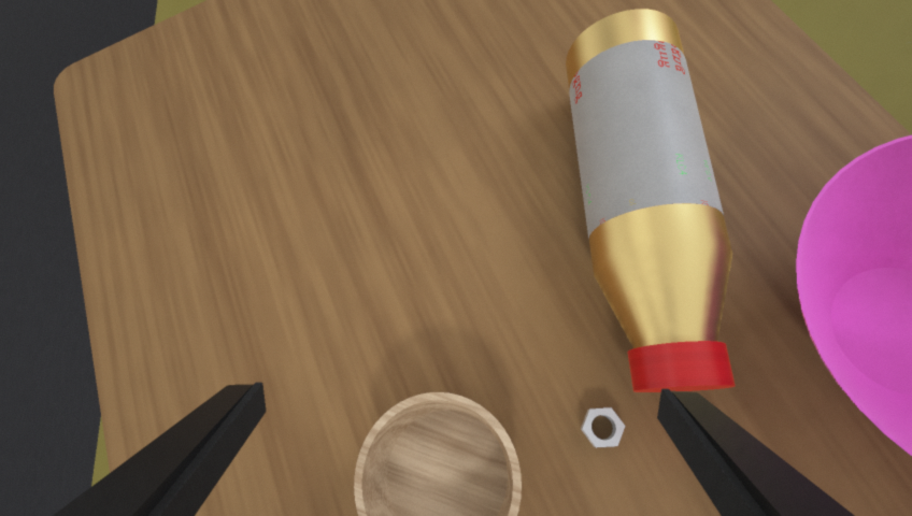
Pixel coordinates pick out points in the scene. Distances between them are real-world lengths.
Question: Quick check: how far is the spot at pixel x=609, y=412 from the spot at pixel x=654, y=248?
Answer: 6 centimetres

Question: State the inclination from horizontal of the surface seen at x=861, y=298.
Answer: 0°

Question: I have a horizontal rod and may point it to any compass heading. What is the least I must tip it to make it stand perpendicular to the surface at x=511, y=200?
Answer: 90°

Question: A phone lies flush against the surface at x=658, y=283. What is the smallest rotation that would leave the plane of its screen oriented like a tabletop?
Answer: 28°

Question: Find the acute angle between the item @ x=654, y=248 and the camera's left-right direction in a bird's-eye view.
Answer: 88°

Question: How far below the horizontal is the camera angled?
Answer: 69°

